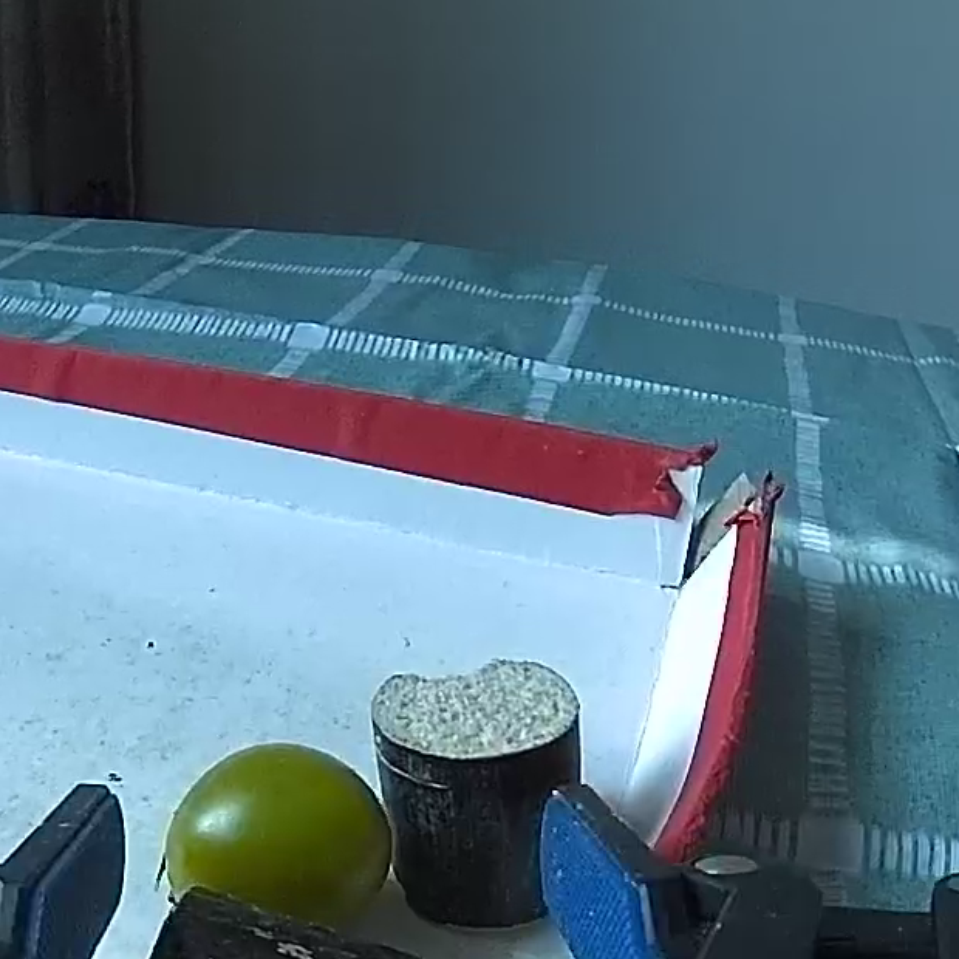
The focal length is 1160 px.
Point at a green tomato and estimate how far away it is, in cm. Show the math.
Location: (282, 837)
Endpoints: (177, 808), (389, 850)
Apparent span = √((389 − 177)² + (850 − 808)²) = 216 px
Actual span ≈ 3.2 cm
Depth = focal length × actual span / apparent span = 1160 × 3.2 / 216 = 17.2 cm
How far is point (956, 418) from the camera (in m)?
0.383
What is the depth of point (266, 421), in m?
0.301
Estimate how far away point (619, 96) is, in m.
0.995
